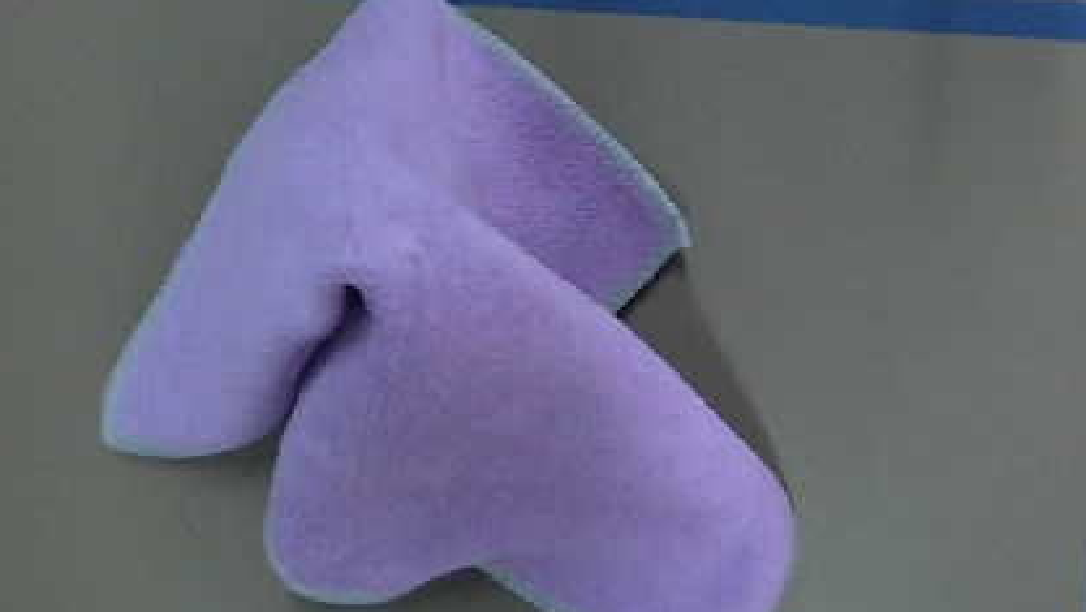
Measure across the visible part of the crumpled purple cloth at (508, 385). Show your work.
Physical span ≈ 13.1 cm
Edge pixels: (335, 603), (661, 194)
Apparent span = √((661 - 335)² + (603 - 194)²) = 523 px
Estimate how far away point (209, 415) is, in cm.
30.2
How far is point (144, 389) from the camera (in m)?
0.309
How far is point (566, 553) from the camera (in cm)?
30.2
